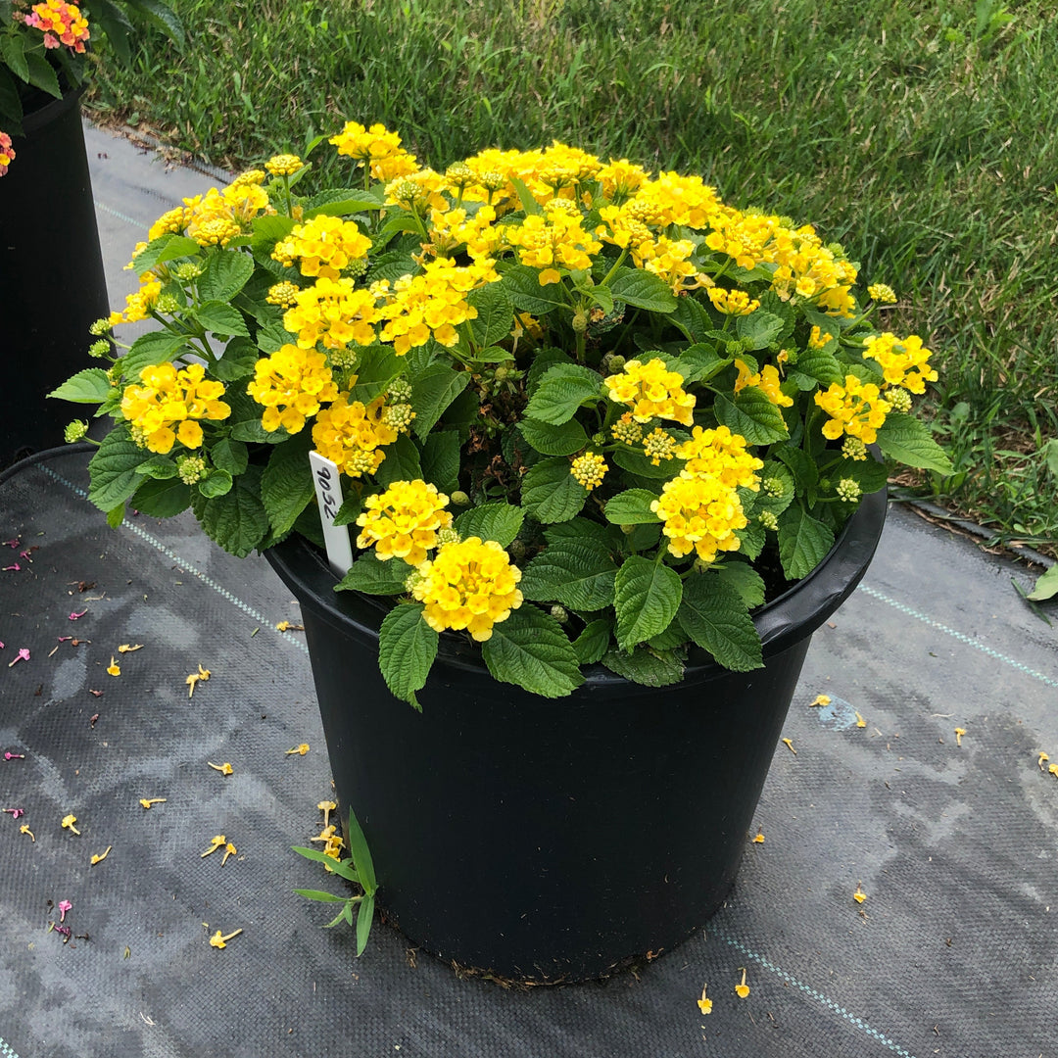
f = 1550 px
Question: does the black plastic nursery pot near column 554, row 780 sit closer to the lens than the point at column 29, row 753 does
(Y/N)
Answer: Y.

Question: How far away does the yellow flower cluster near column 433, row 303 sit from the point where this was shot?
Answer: 66.0cm.

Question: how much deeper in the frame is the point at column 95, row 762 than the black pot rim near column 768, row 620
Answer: 31.0cm.

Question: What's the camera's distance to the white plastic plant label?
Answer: 68.5cm.

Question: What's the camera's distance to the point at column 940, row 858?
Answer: 96.5cm.

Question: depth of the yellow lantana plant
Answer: 74.2cm.

